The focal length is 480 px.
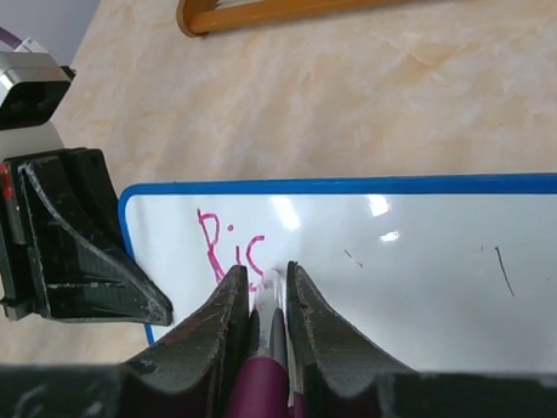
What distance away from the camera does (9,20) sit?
0.685 m

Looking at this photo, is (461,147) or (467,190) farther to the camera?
(461,147)

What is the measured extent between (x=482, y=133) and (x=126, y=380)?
0.319m

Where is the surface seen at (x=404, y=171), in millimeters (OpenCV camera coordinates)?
(90, -26, 336)

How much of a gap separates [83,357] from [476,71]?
17.03 inches

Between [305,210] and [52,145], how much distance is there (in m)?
0.201

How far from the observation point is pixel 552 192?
0.462ft

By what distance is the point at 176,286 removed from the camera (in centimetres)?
27.1

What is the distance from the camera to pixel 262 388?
0.086 metres

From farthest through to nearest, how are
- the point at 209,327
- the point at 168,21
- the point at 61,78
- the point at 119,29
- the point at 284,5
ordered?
the point at 119,29, the point at 168,21, the point at 284,5, the point at 61,78, the point at 209,327

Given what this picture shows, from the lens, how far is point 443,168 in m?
0.321

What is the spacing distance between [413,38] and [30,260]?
0.315m

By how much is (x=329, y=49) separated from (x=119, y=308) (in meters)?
0.278

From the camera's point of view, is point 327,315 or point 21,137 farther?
point 21,137

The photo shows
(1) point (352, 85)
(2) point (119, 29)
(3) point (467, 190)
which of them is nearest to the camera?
(3) point (467, 190)

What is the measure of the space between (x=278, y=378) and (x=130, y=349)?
37.7 cm

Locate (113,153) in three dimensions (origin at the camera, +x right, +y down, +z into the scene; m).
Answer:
(-0.194, -0.065, 0.561)

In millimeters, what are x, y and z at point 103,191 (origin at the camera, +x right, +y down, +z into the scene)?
(-113, -11, 309)

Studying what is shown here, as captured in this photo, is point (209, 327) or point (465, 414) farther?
point (209, 327)

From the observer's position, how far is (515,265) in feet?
0.508

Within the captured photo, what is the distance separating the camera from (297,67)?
1.424ft

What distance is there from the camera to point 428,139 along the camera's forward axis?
33.4cm

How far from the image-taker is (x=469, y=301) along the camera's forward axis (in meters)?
0.168
